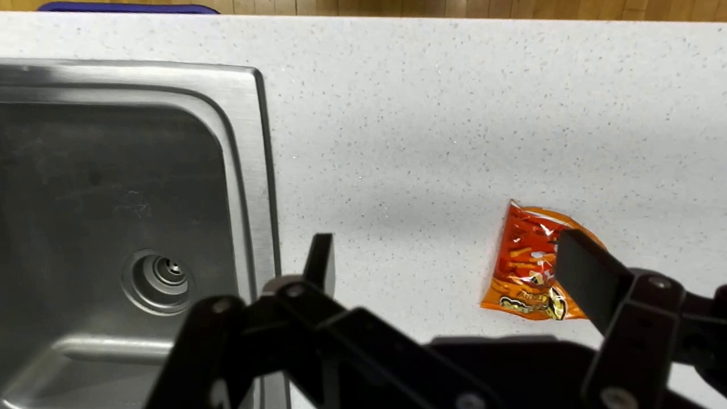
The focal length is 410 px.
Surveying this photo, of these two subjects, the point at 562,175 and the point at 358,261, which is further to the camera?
the point at 358,261

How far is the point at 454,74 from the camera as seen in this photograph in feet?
1.182

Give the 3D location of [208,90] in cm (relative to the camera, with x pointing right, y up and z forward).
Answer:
(-14.4, 9.9, 37.6)

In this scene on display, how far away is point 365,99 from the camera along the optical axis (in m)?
0.373

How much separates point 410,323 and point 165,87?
345 mm

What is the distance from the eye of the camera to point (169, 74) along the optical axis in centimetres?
37.3

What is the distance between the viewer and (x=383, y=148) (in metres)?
0.389

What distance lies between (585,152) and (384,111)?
0.187 m

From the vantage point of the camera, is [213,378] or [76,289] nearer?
[213,378]

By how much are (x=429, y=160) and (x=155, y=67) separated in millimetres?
262

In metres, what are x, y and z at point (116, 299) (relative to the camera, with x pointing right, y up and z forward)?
(-0.387, -0.153, 0.639)

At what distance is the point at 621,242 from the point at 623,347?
384 mm

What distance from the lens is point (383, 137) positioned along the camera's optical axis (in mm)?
385

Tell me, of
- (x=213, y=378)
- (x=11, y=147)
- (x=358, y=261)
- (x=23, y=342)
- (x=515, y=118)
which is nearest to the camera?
(x=213, y=378)

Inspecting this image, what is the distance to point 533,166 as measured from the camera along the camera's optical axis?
386mm

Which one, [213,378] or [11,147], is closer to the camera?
[213,378]

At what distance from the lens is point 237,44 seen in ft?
1.191

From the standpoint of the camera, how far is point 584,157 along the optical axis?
38.0 cm

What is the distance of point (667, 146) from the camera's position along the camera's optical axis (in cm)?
37.1

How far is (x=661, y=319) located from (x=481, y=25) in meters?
0.309

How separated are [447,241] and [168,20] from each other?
32.7 cm

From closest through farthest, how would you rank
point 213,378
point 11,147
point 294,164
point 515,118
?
1. point 213,378
2. point 515,118
3. point 294,164
4. point 11,147

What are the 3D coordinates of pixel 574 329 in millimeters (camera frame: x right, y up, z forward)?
(225, -141, 450)
